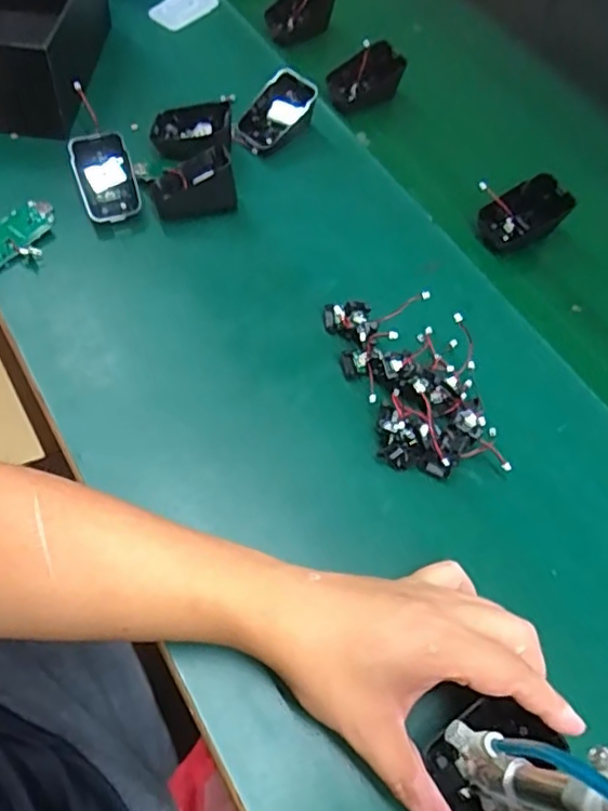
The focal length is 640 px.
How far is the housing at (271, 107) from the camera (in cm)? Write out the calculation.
Endpoints: (306, 79), (250, 151)
True size: about 8.1 cm
Size in the image = sqrt((306 - 250)^2 + (151 - 79)^2) = 91 px
Depth = focal length * true size / size in the image = 640 * 8.1 / 91 = 57.0 cm
